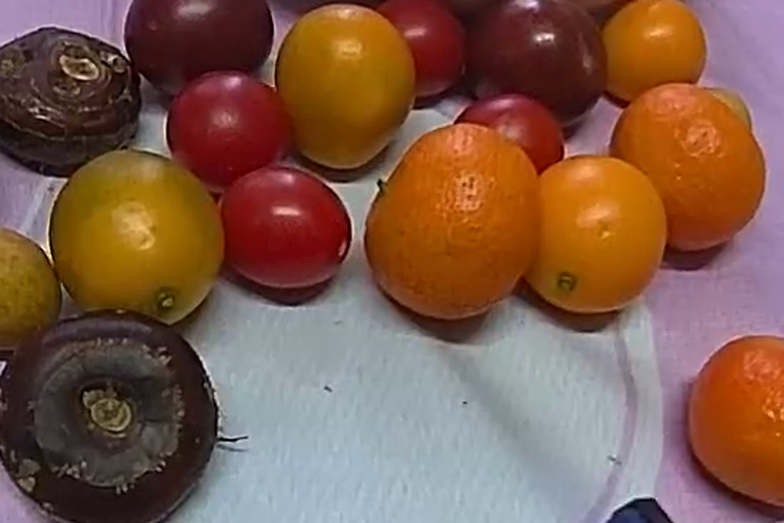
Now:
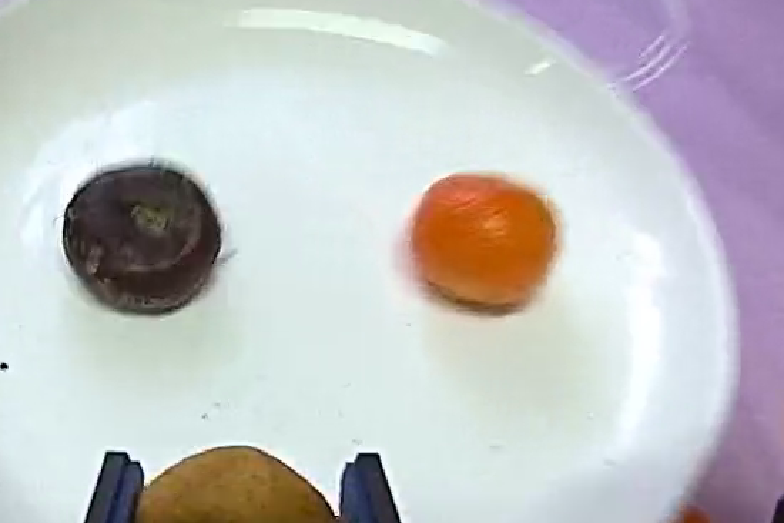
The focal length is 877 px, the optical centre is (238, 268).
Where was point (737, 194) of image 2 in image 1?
out of view
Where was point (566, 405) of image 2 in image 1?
out of view
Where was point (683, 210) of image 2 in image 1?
out of view
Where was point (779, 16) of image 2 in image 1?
out of view
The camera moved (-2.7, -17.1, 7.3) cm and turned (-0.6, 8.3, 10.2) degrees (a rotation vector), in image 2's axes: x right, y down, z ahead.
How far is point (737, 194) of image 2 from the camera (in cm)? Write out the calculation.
Match in image 1: out of view, so can't triangulate
Depth by eye ~ 29.6 cm
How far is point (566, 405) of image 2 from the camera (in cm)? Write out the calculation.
Match in image 1: out of view, so can't triangulate
Depth by eye ~ 23.5 cm
